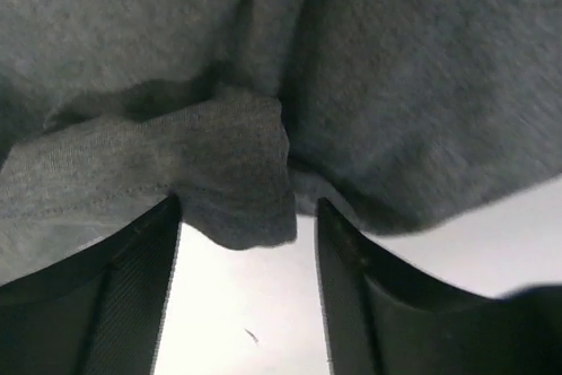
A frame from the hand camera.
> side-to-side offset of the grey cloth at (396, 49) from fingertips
right by 0.044 m
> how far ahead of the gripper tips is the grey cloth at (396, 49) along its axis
0.022 m
